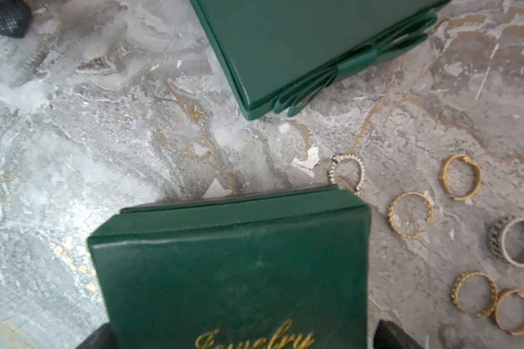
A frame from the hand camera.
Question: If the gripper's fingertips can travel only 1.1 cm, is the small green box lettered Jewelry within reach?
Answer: No

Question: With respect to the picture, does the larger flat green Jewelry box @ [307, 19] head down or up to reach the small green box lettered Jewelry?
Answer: Down

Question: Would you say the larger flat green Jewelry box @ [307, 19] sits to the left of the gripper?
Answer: No

